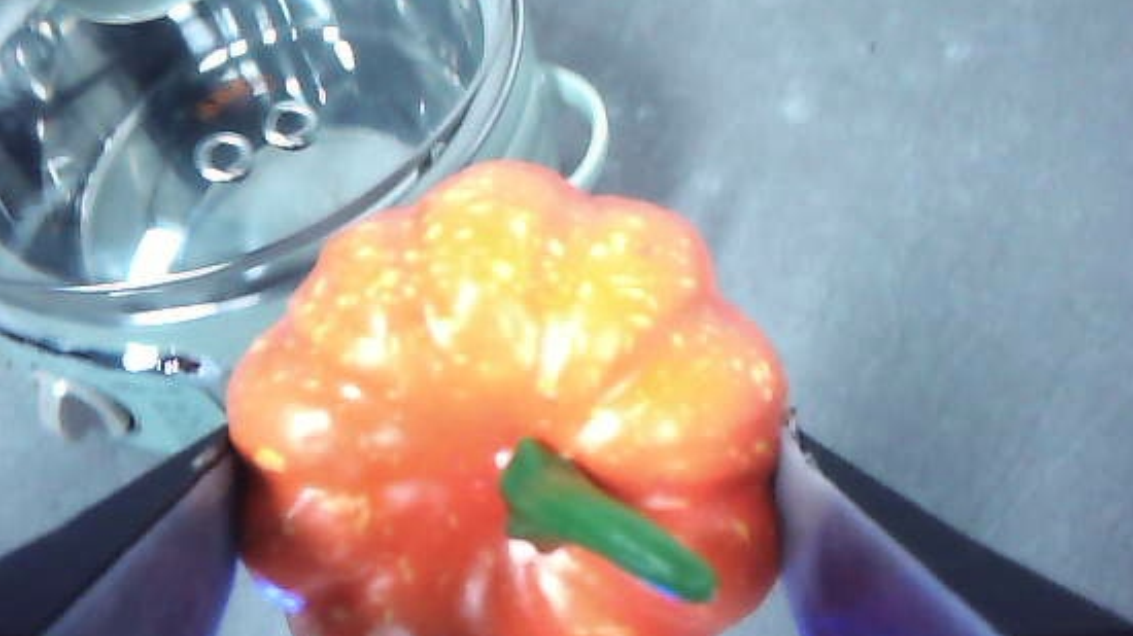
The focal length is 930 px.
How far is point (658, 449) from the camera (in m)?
0.105
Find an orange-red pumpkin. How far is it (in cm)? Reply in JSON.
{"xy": [516, 435], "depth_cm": 10.8}
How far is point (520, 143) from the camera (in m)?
0.338
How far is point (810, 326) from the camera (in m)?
0.411
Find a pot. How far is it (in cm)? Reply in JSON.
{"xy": [145, 336], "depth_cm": 30.0}
